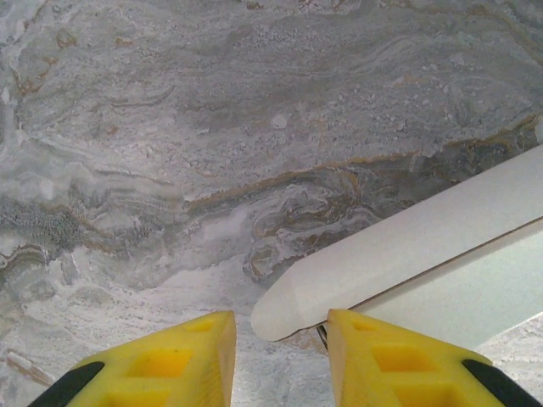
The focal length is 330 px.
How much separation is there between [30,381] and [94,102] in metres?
0.22

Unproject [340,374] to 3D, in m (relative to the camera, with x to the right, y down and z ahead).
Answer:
(0.015, 0.040, 0.078)

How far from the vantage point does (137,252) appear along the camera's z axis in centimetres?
24.1

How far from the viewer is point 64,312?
0.809 feet

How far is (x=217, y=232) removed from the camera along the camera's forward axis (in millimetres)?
236

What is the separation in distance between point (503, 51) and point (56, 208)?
0.33 meters

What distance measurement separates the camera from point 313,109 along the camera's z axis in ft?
0.75

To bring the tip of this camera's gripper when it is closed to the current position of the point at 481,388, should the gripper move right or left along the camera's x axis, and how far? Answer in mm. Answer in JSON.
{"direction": "right", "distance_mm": 33}

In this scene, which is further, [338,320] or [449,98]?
[449,98]

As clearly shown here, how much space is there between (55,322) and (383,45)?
1.018 feet

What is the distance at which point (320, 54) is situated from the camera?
22.7 cm

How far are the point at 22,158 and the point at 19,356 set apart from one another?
0.493ft

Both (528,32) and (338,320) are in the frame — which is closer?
(338,320)

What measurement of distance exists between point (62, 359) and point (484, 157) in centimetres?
33.7

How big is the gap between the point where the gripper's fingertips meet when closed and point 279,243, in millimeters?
141

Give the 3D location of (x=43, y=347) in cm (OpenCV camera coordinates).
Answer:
(-17.5, 10.8, 24.9)

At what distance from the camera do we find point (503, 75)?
21.9cm

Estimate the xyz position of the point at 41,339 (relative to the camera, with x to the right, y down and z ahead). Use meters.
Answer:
(-0.177, 0.102, 0.249)

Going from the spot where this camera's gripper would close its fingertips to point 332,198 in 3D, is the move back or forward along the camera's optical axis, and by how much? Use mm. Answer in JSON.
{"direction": "forward", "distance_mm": 137}

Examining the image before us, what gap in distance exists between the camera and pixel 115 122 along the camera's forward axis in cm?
23.9

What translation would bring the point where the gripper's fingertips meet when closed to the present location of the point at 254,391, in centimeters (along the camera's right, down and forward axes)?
(-1.6, 10.0, 14.6)

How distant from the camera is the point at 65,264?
24.5 cm

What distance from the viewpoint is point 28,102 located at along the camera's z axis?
0.24m
